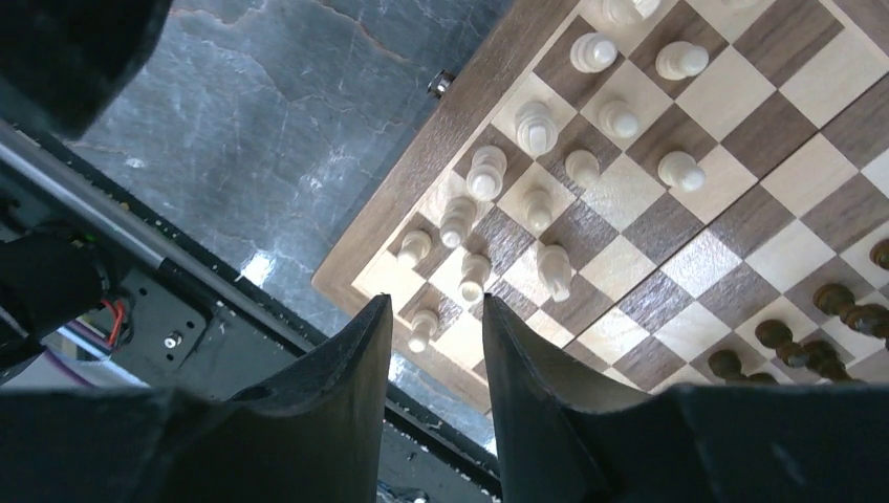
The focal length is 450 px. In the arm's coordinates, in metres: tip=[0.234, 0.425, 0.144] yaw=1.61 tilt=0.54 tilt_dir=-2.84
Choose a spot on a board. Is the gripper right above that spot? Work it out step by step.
Board: at (701, 262)
Where the gripper would land: (464, 223)
Offset right in the picture ~ 0.124 m
Offset up in the picture ~ -0.020 m
Picture right, in the arm's axes = (cos(yaw), sin(yaw)) = (cos(1.61), sin(1.61)) = (-0.039, 0.999)
Picture up, in the arm's axes = (-sin(yaw), cos(yaw)) = (-0.999, -0.039)
Move = offset right * picture right + offset up * picture up = 0.124 * (-0.039, 0.999) + (-0.020) * (-0.999, -0.039) = (0.015, 0.125) m
Goal = tip + move = (0.234, 0.425) + (0.015, 0.125) = (0.249, 0.550) m
Distance to move = sqrt(0.015**2 + 0.125**2) = 0.126 m
Lined up (within 0.02 m)? 0.126 >= 0.02, so no
